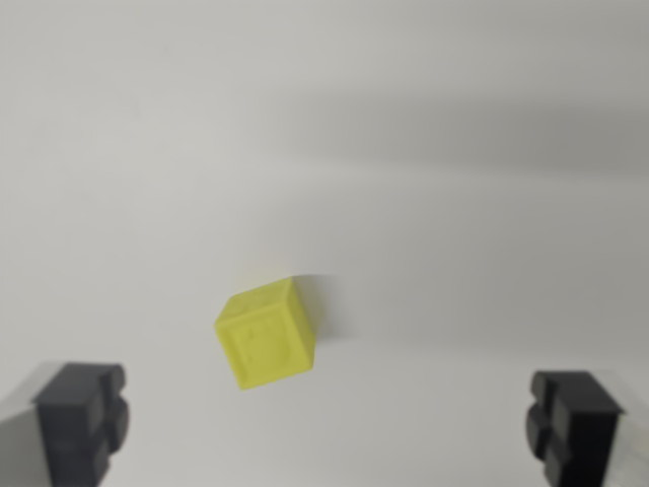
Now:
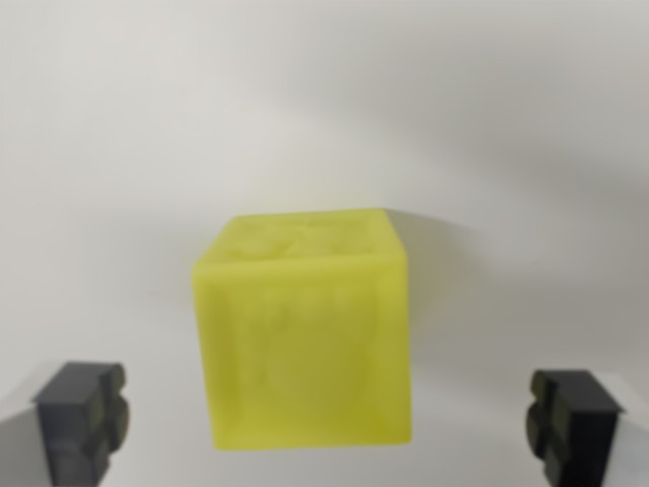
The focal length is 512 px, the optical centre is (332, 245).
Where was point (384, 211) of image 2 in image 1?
[292, 278]
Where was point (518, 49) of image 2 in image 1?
[323, 200]
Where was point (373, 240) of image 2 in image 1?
[279, 296]
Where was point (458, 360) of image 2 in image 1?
[348, 333]
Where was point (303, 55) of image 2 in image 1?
[239, 226]
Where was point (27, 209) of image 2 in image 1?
[145, 317]
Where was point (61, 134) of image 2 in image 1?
[152, 283]
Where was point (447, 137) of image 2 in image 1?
[307, 241]
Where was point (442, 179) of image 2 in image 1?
[312, 258]
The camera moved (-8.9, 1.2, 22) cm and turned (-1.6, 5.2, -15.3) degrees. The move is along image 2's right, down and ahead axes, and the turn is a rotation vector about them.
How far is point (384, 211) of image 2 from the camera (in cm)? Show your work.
Same point in image 1: (292, 278)
Lens distortion: small
Corrected for the turn = (292, 278) rotated by (1.6, -5.2, 15.3) degrees = (240, 246)
Disparity in x = 240 - 384 = -144 px
Pixels from centre = 240 - 332 = -92 px
Depth = (focal length * move right - pixels from centre * move ahead) / disparity = (512 * (-8.9) - (-92) * 22) / (-144) = (-4556.8 - (-2024)) / (-144) = -2532.8 / (-144) = 17.6 cm
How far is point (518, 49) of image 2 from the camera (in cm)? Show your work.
Same point in image 1: (323, 200)
Lens distortion: small
Corrected for the turn = (323, 200) rotated by (1.6, -5.2, 15.3) degrees = (291, 178)
Disparity in x = 291 - 518 = -227 px
Pixels from centre = 291 - 332 = -41 px
Depth = (focal length * move right - pixels from centre * move ahead) / disparity = (512 * (-8.9) - (-41) * 22) / (-227) = (-4556.8 - (-902)) / (-227) = -3654.8 / (-227) = 16.1 cm
